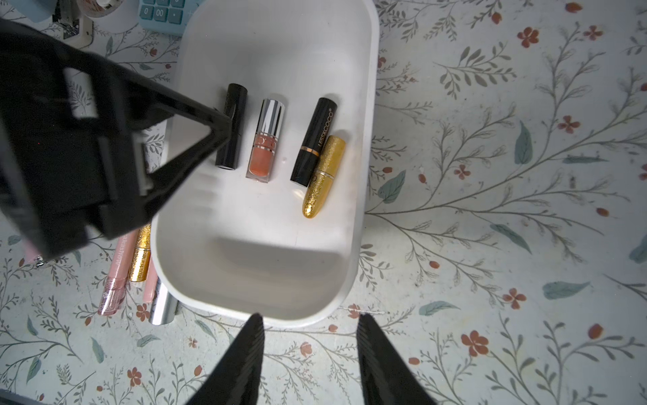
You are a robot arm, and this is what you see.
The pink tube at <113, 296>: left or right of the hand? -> Left
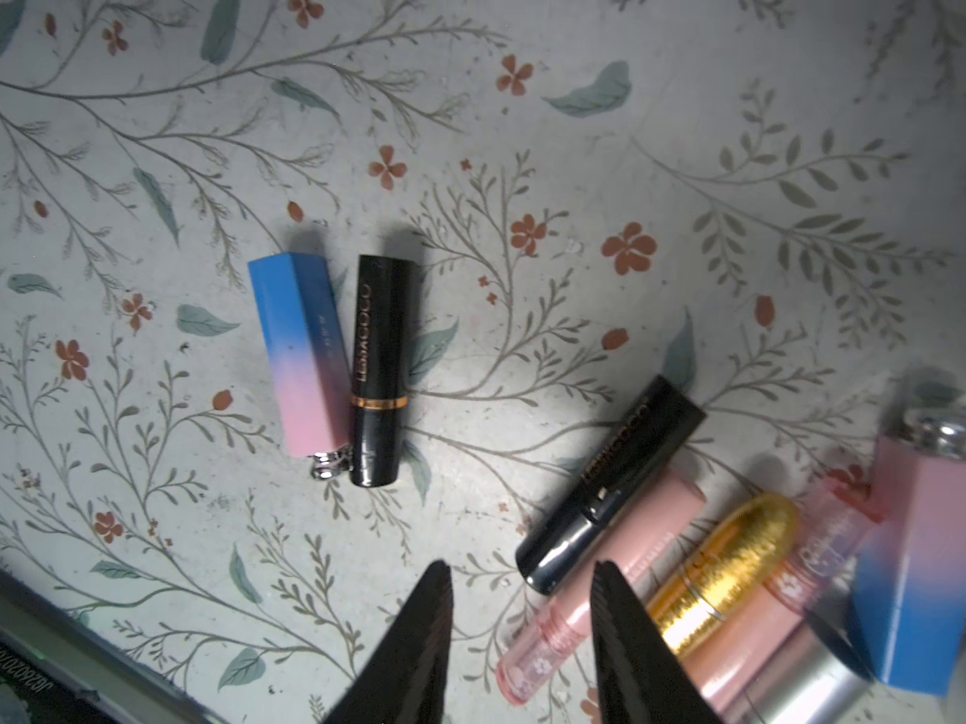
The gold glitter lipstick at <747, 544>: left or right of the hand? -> Right
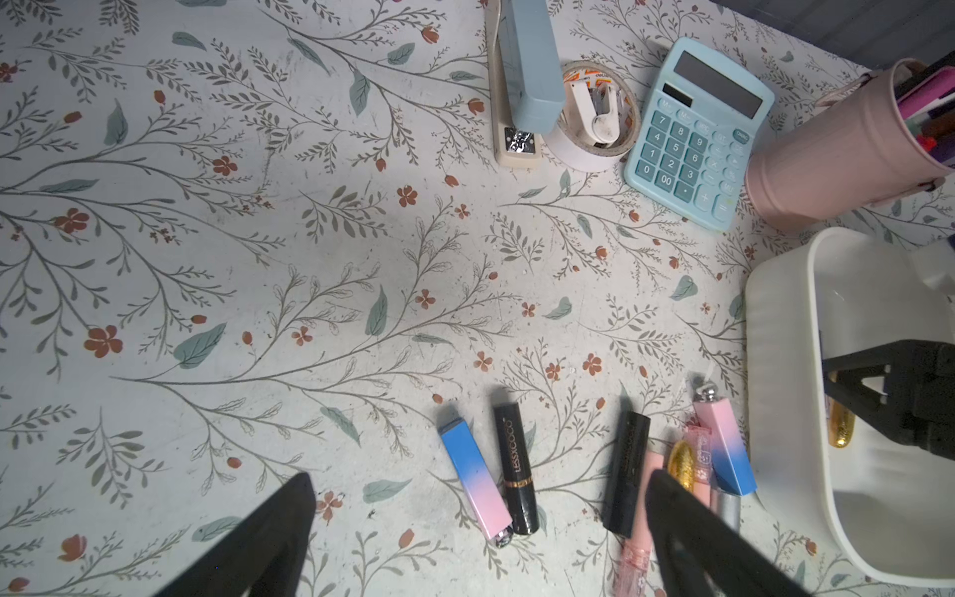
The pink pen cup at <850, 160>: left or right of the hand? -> Right
